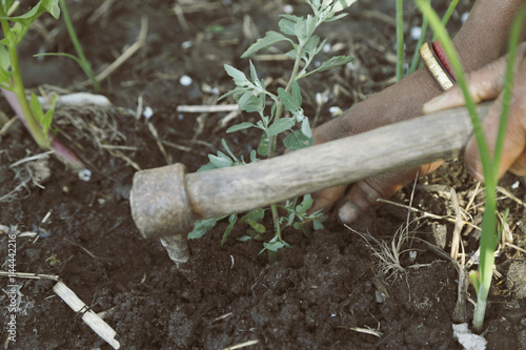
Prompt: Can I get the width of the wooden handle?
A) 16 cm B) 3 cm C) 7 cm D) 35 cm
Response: B

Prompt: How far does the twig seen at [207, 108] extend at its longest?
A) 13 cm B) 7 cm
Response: B

